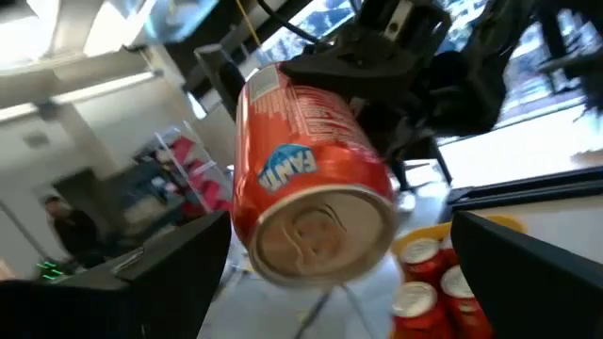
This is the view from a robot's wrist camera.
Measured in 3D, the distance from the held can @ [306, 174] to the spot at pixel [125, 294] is 6.1 centimeters.
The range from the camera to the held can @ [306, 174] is 10.2 centimeters.
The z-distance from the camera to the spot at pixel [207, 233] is 8.8 centimeters.
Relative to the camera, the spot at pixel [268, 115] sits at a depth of 13.4 centimeters.
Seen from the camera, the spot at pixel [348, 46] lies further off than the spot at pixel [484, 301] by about 10.9 centimeters.
